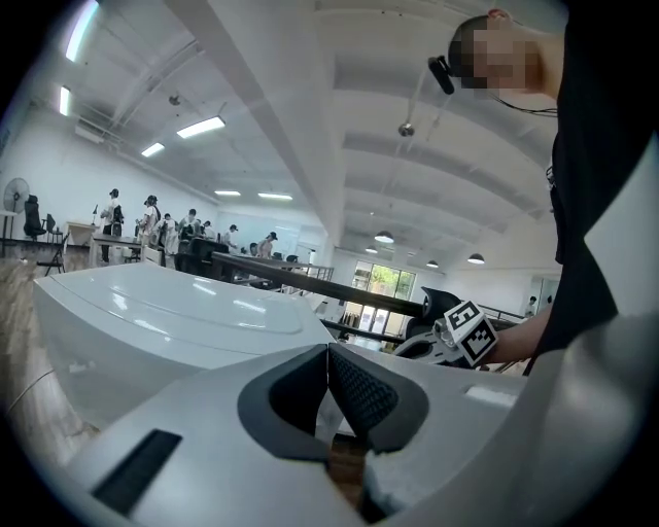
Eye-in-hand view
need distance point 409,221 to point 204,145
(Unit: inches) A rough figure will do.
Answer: 261 in
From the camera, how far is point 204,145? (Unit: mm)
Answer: 2970 mm
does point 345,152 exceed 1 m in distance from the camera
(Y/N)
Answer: Y
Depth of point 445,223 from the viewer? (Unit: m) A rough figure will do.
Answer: 4.38 m
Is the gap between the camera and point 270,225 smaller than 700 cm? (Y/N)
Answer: Y
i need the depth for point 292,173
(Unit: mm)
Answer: 1863 mm
